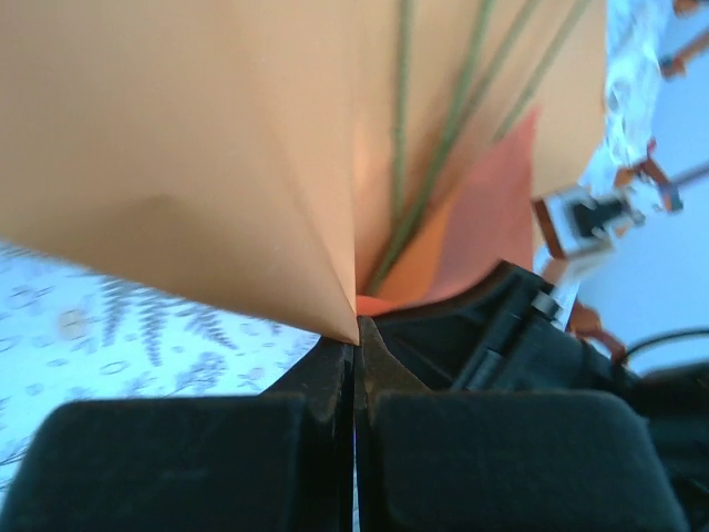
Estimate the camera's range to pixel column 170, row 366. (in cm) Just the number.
21.7
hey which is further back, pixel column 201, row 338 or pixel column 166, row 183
pixel column 201, row 338
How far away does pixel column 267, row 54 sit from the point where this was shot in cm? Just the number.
19.7
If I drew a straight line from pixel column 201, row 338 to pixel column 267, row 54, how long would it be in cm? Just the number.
14.3
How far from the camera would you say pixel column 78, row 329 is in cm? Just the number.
18.0
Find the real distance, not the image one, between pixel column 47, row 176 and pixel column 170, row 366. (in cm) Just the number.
10.6
